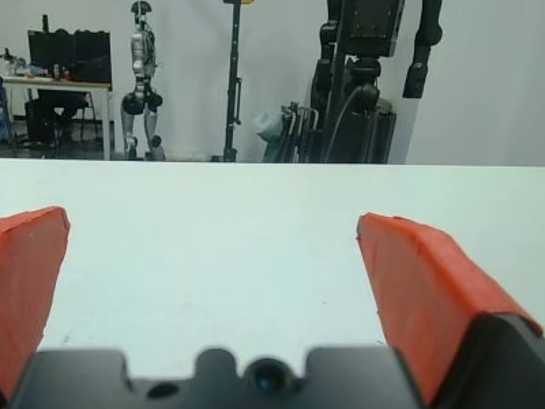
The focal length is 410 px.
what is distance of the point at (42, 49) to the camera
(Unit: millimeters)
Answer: 2643 mm
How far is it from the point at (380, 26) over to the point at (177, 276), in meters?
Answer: 1.570 m
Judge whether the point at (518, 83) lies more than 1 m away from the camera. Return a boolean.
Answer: true
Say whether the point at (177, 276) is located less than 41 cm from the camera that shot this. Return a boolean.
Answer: true
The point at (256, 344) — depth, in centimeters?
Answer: 22.6 cm
